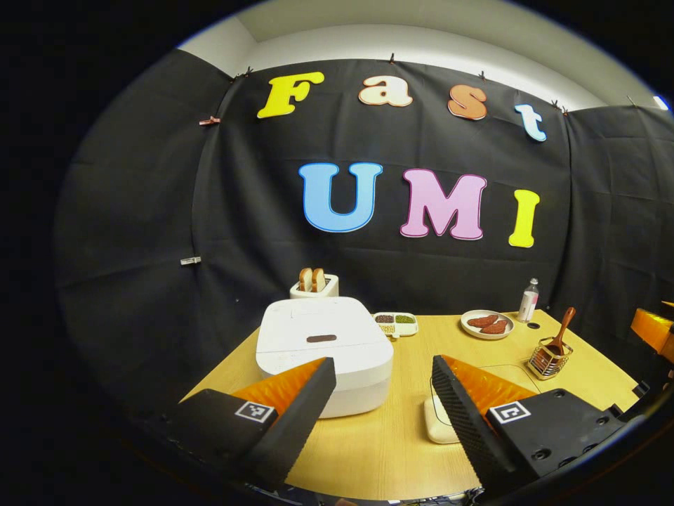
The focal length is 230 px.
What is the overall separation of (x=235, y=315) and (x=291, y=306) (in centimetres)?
60.8

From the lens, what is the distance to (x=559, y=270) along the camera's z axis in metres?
0.668

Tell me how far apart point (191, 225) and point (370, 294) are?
86.1 centimetres

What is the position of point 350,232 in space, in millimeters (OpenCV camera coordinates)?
(51, -90, 857)

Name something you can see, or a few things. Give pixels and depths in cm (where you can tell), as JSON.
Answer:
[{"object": "white rice cooker", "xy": [324, 351], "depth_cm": 32.3}, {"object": "small bottle", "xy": [529, 299], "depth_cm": 59.5}, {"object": "divided tray", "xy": [396, 323], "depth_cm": 71.8}, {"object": "plate", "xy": [468, 325], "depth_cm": 65.0}, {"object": "toaster", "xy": [314, 292]}]

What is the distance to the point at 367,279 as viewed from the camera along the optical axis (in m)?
0.883

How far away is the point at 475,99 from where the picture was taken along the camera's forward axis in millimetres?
650

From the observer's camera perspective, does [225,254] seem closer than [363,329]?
No

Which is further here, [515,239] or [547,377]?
[515,239]

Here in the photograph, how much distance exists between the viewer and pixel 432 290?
2.729ft

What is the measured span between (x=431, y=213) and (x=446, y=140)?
368mm

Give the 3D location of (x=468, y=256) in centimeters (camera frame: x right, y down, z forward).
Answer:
(51.6, 1.2, 77.6)

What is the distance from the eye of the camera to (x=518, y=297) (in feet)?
2.392

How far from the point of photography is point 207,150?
2.719ft

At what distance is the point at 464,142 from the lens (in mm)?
709

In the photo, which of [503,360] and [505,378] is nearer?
[505,378]

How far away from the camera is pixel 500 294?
0.754m

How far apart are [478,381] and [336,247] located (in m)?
0.805
